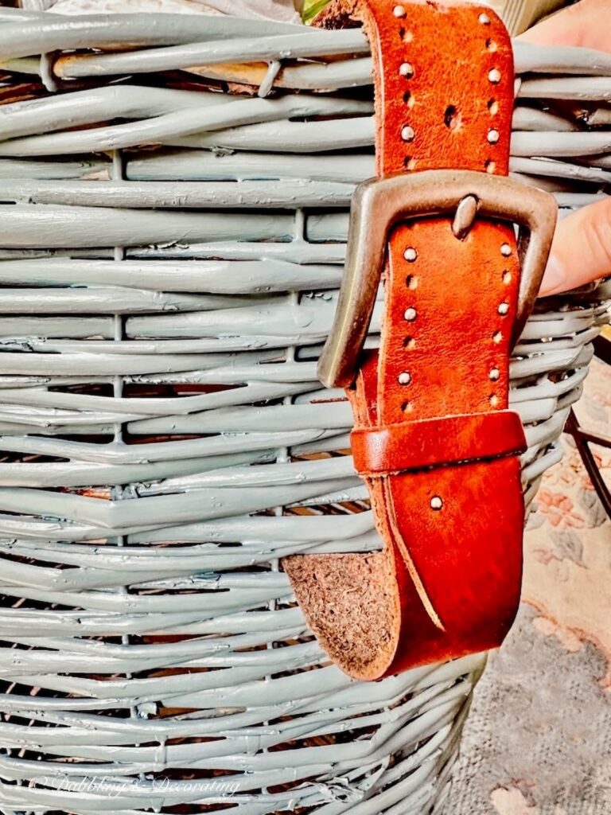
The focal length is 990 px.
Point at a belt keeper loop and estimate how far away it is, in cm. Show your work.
Pixel: (437, 442)
Endpoints: (352, 454), (522, 431)
Apparent size = √((522 - 352)² + (454 - 431)²) = 172 px
Real size ≈ 4.5 cm
Distance = focal length × real size / apparent size = 990 × 4.5 / 172 = 25.9 cm
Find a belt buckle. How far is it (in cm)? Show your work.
Pixel: (423, 202)
Endpoints: (319, 360), (535, 188)
Apparent size = √((535 - 319)² + (360 - 188)²) = 276 px
Real size ≈ 7.0 cm
Distance = focal length × real size / apparent size = 990 × 7.0 / 276 = 25.1 cm
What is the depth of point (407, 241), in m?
0.25
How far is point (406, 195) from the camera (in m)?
0.24
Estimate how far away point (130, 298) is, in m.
0.26
